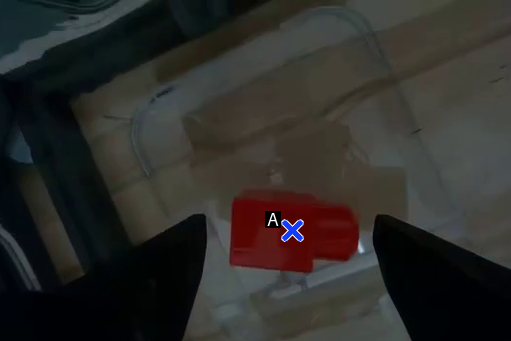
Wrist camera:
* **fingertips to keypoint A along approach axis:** 1in
